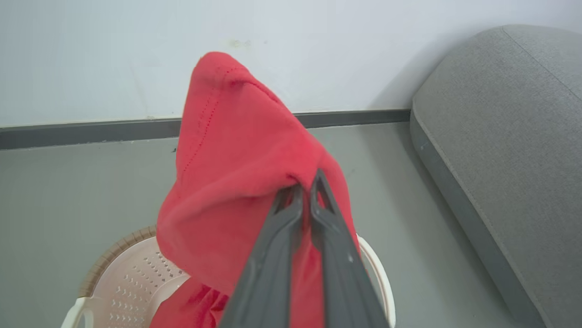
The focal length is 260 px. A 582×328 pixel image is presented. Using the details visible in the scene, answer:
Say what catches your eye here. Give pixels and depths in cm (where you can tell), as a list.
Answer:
- red clothing [234, 176]
- seat [538, 150]: 33.5 cm

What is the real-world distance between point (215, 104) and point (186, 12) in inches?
11.03

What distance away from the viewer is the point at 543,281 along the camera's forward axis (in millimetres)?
336

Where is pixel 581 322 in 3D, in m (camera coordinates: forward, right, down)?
(0.294, 0.399, 0.218)

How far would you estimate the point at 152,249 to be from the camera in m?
0.289

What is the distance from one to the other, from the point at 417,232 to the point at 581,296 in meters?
0.253

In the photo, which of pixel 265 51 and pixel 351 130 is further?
pixel 351 130

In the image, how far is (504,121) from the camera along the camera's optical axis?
0.373 meters

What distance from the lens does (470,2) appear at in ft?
1.361

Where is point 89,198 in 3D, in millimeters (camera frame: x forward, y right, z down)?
(415, -328, 56)

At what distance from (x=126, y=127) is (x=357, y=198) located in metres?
0.461

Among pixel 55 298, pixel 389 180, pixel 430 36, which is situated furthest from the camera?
pixel 389 180

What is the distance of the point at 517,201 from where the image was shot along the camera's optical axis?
364mm

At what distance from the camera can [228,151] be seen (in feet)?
0.435

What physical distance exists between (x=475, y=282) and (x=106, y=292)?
1.983 ft

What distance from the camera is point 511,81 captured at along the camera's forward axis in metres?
0.363

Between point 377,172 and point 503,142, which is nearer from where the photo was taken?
point 503,142

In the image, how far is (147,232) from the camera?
10.47 inches
